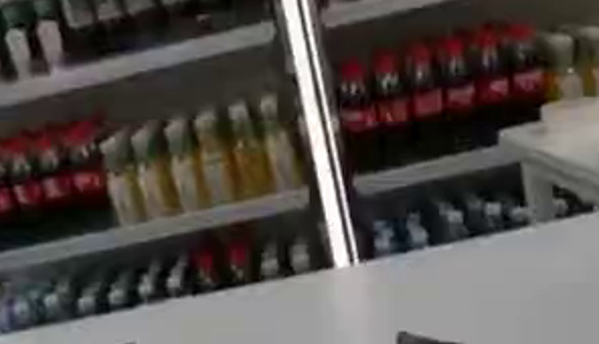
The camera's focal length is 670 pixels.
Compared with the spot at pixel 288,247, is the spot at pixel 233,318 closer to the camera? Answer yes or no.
yes
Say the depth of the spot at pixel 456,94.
roughly 4.7 feet
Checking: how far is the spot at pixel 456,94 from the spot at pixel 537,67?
roughly 0.6 feet
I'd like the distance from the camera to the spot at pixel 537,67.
roughly 4.7 feet
